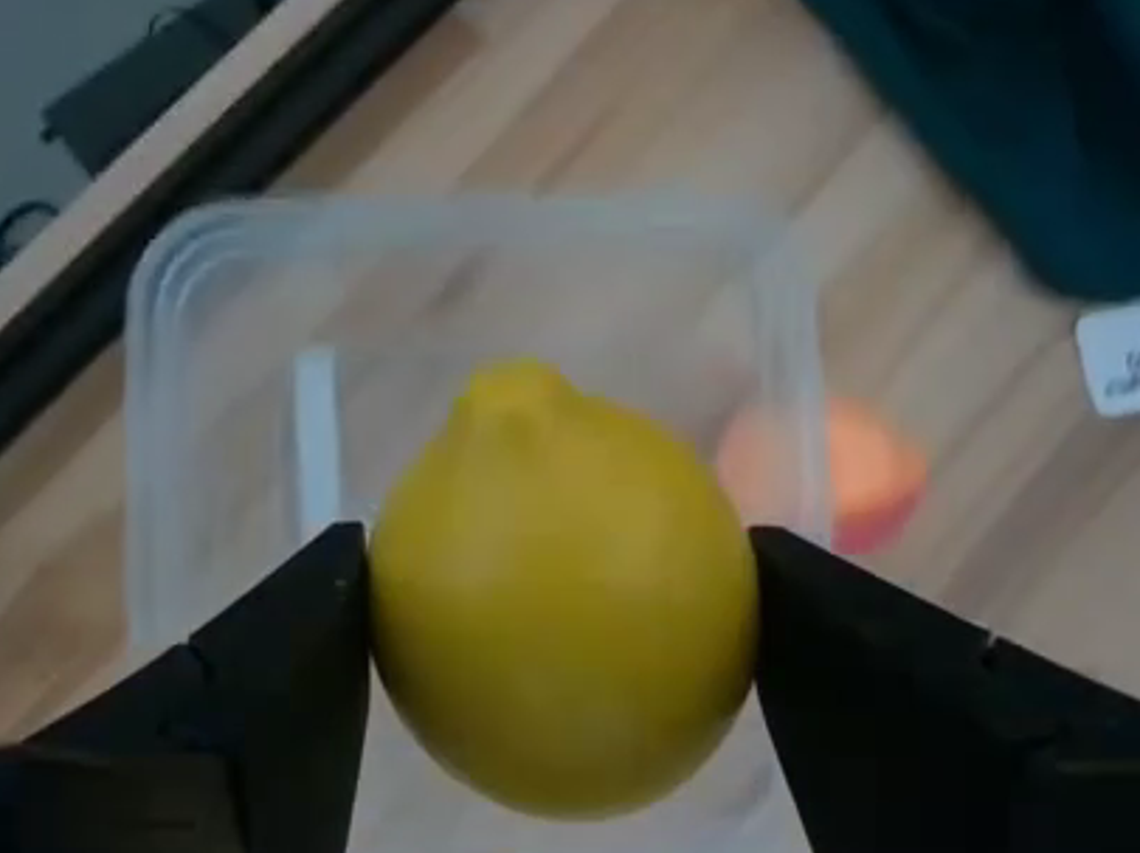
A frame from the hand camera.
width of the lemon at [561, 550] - 4 cm.
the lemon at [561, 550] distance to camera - 8 cm.
